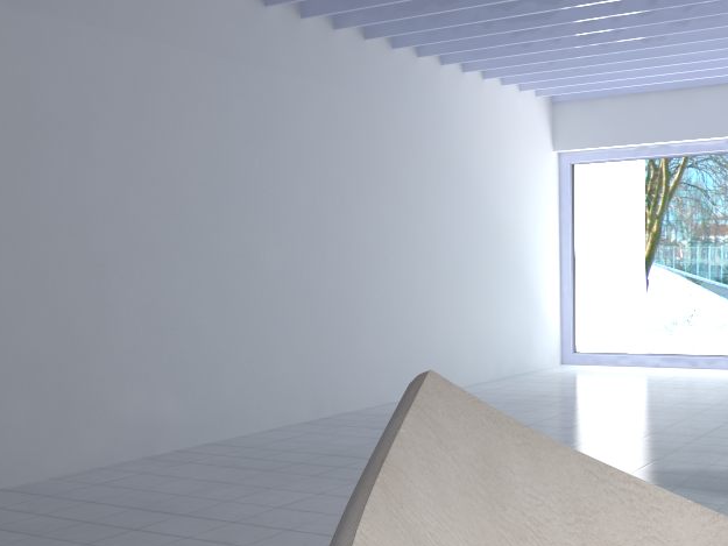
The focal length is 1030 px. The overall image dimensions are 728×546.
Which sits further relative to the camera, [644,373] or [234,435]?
[644,373]

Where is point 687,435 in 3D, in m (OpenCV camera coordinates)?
(1.73, 0.87, 5.42)

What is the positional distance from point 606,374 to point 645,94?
251 cm

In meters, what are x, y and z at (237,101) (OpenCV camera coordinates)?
(-0.71, -0.95, 5.85)

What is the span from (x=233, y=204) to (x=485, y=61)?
3030 millimetres

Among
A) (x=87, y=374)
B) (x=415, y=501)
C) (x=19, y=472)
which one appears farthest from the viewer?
(x=87, y=374)

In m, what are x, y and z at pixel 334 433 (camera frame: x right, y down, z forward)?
(-0.16, 0.91, 5.80)

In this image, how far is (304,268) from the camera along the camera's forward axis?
6.34m

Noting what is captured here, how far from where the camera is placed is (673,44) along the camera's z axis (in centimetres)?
721

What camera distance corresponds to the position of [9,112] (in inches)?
180

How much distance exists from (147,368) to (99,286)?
20.1 inches

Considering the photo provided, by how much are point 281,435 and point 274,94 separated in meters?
1.99

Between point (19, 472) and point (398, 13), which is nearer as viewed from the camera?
point (19, 472)

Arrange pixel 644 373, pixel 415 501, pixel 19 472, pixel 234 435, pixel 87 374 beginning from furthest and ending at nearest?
1. pixel 644 373
2. pixel 234 435
3. pixel 87 374
4. pixel 19 472
5. pixel 415 501

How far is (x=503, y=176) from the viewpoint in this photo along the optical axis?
871cm

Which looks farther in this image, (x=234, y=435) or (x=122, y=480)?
(x=234, y=435)

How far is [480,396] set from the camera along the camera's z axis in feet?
24.2

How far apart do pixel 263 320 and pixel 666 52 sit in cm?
373

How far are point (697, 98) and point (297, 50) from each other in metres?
4.14

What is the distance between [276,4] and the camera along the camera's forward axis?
6.02m

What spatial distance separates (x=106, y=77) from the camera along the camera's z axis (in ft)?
16.6

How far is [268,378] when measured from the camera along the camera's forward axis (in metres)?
6.03

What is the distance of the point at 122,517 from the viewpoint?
3.89 m
